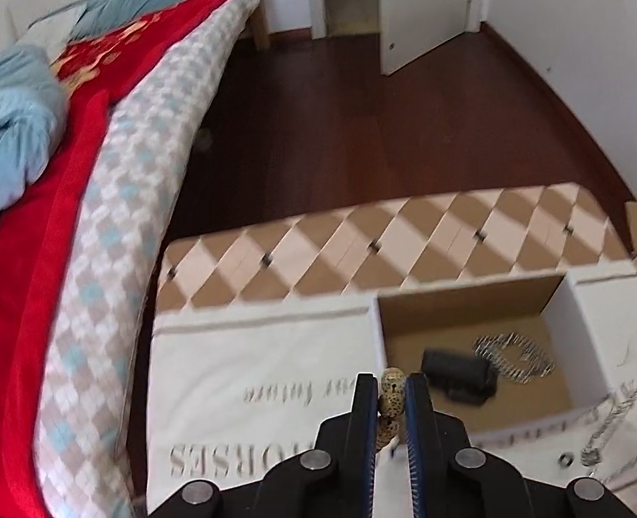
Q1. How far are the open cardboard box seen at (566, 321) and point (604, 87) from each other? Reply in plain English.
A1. Roughly 114.4 cm in a straight line.

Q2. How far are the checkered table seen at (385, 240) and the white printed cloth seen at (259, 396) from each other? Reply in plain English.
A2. Roughly 21.5 cm in a straight line.

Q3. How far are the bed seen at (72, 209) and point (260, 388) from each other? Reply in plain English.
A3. Roughly 40.4 cm in a straight line.

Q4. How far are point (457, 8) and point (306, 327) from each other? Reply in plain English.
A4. Roughly 202.0 cm in a straight line.

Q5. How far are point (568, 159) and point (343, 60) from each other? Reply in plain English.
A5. Roughly 112.5 cm in a straight line.

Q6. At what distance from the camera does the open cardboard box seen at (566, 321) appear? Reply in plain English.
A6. The open cardboard box seen at (566, 321) sits about 29.1 cm away.

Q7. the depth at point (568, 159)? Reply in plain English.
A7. Its depth is about 111.2 cm.

